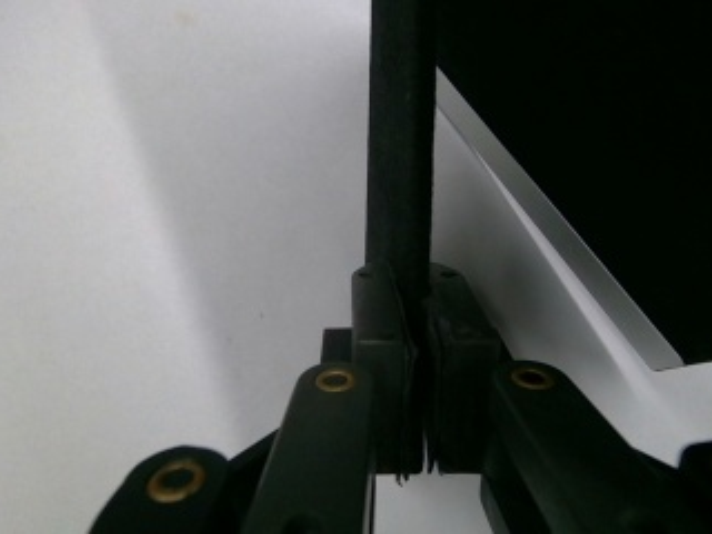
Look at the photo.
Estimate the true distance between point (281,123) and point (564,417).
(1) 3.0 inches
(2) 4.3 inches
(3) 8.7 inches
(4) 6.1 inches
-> (4) 6.1 inches
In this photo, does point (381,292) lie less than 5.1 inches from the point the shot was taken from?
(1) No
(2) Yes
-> (2) Yes
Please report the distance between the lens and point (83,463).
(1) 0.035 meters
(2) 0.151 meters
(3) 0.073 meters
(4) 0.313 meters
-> (2) 0.151 meters
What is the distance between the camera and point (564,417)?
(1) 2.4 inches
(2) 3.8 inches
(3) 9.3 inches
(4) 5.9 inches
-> (1) 2.4 inches
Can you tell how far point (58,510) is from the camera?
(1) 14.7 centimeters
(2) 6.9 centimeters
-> (1) 14.7 centimeters
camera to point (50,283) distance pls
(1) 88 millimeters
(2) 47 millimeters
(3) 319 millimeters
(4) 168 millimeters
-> (4) 168 millimeters
